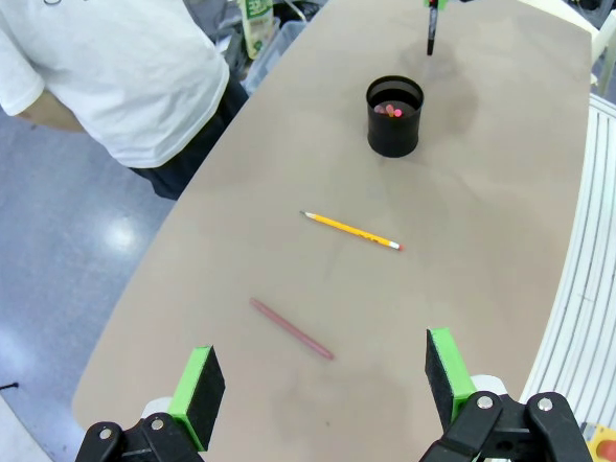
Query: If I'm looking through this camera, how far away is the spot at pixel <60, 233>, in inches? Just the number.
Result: 72.9
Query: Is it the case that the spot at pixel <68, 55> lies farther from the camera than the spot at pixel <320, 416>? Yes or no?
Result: Yes
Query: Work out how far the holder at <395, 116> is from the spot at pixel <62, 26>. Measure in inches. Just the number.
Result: 22.5
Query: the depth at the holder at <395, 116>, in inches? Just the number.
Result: 20.3
